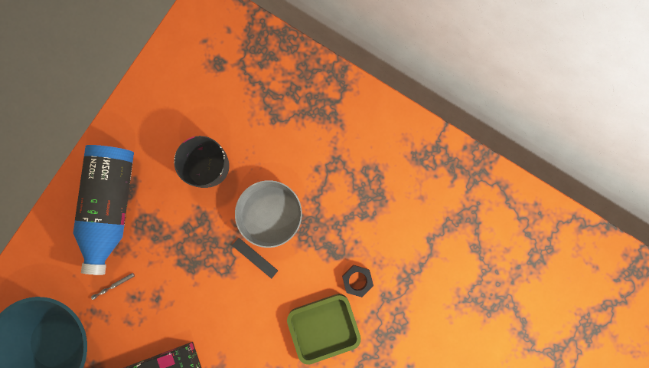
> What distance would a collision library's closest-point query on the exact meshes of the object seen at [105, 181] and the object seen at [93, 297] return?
approx. 2.2 centimeters
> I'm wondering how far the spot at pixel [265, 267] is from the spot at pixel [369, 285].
approx. 14.7 centimeters
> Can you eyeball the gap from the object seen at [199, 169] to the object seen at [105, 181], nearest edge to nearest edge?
approx. 6.5 centimeters
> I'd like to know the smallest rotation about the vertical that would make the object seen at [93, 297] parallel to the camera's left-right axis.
approx. 30 deg
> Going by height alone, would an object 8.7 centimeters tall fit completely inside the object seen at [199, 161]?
no
